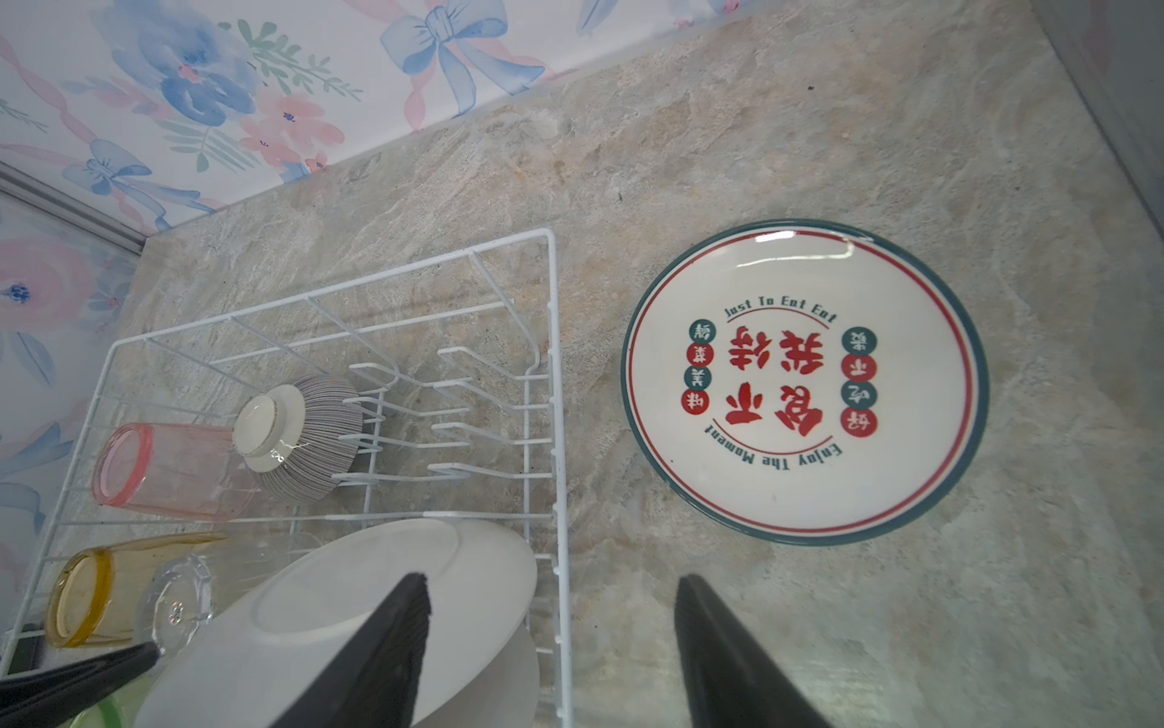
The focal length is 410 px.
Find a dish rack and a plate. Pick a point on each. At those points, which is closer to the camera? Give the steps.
Dish rack: pixel (438, 332), depth ≈ 40.4 cm
Plate: pixel (806, 362), depth ≈ 26.6 cm
Depths: 26.6 < 40.4
Closer: plate
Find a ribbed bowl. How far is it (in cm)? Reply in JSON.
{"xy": [301, 481], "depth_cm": 33.6}
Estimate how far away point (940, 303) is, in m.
0.236
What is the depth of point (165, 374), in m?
0.546
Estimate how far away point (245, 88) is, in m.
0.490
